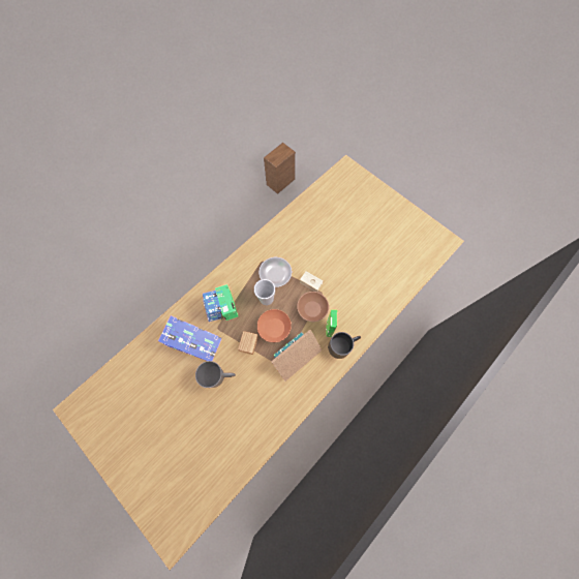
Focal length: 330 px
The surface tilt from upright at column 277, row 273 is 89 deg.
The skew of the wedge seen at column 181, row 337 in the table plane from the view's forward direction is 70 deg.
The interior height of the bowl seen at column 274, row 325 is 4 cm.
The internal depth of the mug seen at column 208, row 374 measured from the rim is 7 cm.
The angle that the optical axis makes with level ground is 69 deg.
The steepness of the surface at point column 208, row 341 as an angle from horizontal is 29 deg.
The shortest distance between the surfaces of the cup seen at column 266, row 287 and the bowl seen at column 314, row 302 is 9 cm.
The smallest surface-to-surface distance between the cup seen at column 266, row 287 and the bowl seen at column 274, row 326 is 3 cm.
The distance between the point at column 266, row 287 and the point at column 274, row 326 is 14 cm.
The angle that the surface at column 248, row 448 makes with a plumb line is 90 deg.
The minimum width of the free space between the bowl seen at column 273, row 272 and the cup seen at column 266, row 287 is 1 cm.
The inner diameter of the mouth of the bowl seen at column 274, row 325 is 12 cm.
